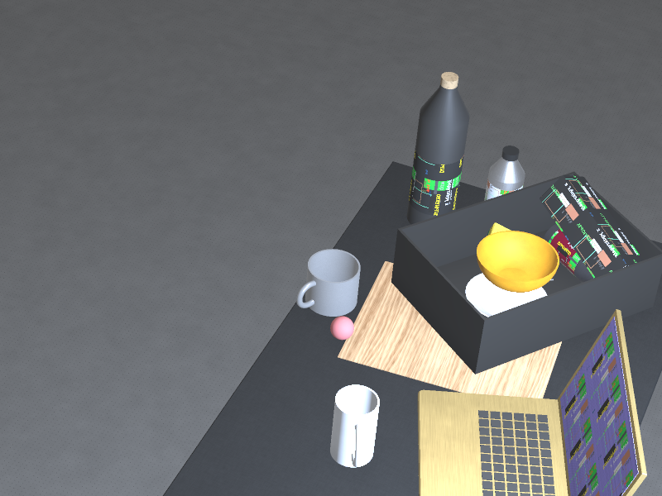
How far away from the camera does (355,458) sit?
2441 millimetres

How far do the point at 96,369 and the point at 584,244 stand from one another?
4.972 feet

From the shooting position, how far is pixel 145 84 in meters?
4.840

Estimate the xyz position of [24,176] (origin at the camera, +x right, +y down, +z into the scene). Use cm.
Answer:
(-84.0, -19.6, 445.6)

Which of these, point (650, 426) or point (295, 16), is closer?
point (650, 426)

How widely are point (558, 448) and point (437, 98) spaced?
2.151ft

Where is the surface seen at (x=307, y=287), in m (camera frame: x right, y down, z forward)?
(-0.040, 0.066, 2.727)

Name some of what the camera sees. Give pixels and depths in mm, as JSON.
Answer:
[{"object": "bowl", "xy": [516, 260], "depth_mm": 2792}, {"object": "mug", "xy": [331, 283], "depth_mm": 2723}]

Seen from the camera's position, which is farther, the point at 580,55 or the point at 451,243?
the point at 580,55

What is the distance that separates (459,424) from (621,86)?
265.1 centimetres

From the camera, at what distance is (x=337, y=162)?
4606 mm

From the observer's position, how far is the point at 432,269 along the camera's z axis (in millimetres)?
2708

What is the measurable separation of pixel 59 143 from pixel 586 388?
7.924ft

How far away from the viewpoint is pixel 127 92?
4804 mm

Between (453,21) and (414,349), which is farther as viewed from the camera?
(453,21)

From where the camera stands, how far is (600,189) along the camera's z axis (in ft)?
15.070

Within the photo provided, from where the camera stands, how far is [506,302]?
279.3 cm

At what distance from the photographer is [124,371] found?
3895 millimetres
